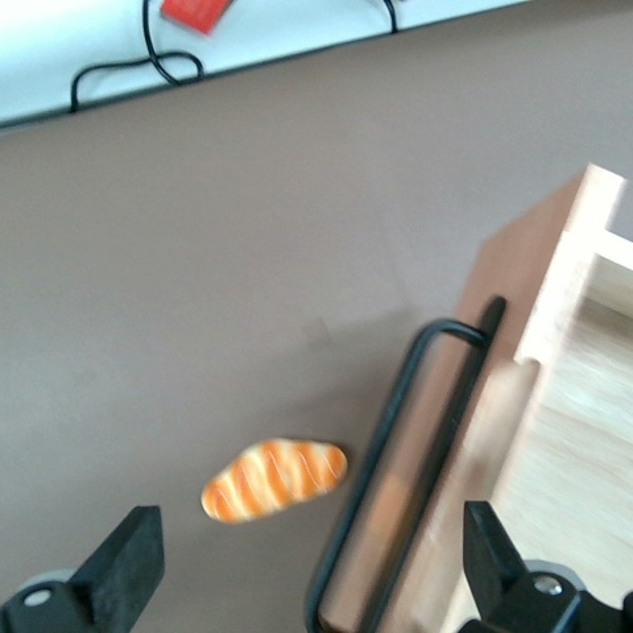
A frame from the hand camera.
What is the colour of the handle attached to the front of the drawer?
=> The handle is black.
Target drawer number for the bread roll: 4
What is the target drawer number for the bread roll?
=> The target drawer number for the bread roll is 4.
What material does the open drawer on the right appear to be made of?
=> The drawer appears to be made of wood.
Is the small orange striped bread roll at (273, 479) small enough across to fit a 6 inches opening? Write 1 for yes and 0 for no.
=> 1
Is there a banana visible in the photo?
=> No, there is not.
